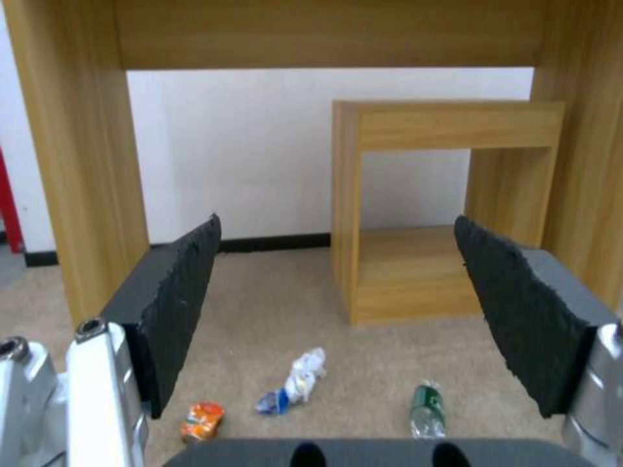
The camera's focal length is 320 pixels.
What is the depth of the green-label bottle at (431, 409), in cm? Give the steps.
True size: about 6.5 cm
Edges: (409, 410), (443, 409)
Apparent size = sqrt((443 - 409)^2 + (410 - 409)^2) = 34 px
Depth = focal length * true size / apparent size = 320 * 6.5 / 34 = 61.2 cm
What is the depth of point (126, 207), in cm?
85.7
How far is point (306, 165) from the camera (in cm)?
126.3
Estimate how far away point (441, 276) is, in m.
0.938
